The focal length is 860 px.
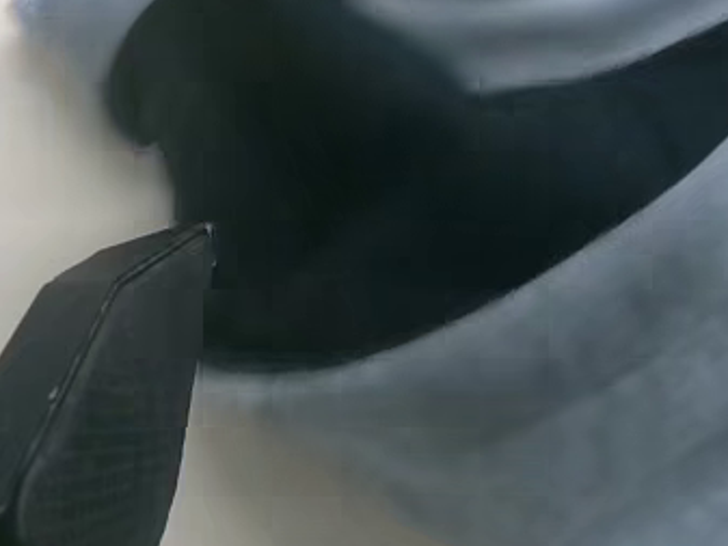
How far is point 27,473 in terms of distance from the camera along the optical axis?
0.198ft

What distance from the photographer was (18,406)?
6.4cm

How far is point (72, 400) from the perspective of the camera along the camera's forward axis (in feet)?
0.215

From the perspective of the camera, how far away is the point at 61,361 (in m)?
0.068

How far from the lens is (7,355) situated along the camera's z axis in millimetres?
69

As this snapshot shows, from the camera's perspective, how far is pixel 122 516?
0.242 ft

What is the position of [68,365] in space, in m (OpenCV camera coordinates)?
(-0.023, 0.007, 0.067)

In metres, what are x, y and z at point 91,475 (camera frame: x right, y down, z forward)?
(-0.021, 0.015, 0.068)

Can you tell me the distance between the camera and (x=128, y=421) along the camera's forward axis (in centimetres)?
7.5

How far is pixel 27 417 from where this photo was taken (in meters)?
0.064

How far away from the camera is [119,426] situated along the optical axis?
73mm

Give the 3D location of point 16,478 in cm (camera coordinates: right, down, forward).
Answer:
(-2.3, 1.4, 6.0)
